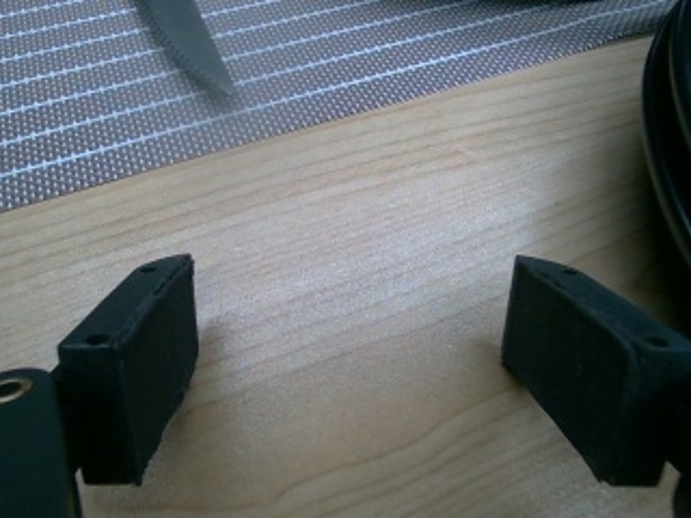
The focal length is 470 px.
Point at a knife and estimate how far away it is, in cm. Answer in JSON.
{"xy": [204, 63], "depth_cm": 14.8}
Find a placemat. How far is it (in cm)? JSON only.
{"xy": [72, 111], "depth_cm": 13.9}
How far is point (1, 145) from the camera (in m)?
0.13
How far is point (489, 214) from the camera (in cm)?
12.2
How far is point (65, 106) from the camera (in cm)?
14.0
